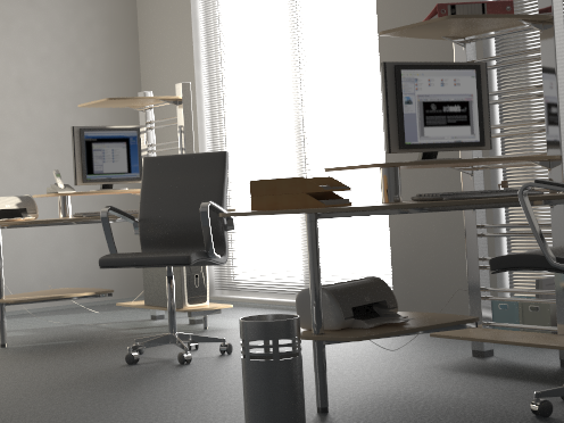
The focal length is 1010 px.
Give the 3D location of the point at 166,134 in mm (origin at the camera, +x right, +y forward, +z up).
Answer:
(-944, 8188, 628)

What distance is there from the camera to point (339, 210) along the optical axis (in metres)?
3.47

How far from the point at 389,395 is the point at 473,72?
1.42 meters

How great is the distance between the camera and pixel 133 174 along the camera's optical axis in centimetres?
649

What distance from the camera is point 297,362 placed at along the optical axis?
3.41 metres

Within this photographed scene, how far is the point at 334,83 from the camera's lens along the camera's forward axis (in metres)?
6.88

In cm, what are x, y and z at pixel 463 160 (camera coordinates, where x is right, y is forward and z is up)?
(71, 405, 20)

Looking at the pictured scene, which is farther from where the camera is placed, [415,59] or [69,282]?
[69,282]

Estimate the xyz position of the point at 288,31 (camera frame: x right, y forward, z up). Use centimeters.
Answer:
(4, 703, 126)

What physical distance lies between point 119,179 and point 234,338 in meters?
1.40

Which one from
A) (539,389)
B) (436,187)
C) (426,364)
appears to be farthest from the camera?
(436,187)

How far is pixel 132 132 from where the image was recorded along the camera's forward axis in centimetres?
650

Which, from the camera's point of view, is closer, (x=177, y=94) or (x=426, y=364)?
(x=426, y=364)

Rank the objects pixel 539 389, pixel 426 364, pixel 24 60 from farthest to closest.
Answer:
1. pixel 24 60
2. pixel 426 364
3. pixel 539 389

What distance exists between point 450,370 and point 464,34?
1.48 m

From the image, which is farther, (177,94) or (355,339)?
(177,94)

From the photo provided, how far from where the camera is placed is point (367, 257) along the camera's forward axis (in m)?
6.56

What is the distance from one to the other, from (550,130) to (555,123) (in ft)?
0.12

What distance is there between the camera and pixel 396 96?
4.17 meters

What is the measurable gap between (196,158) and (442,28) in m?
1.61

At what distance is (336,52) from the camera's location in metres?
6.72

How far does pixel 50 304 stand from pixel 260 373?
4.82m

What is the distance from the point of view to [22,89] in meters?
7.76
